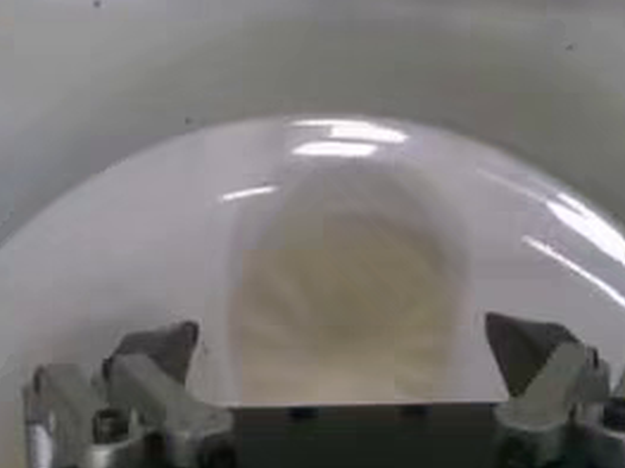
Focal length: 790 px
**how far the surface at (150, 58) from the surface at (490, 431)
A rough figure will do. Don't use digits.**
eight inches

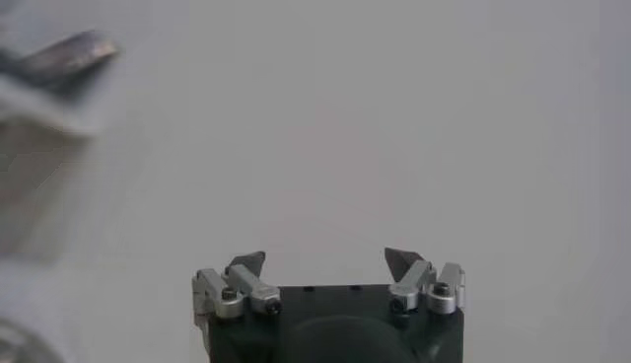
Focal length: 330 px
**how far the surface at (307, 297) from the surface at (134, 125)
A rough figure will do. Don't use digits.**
twenty-seven inches

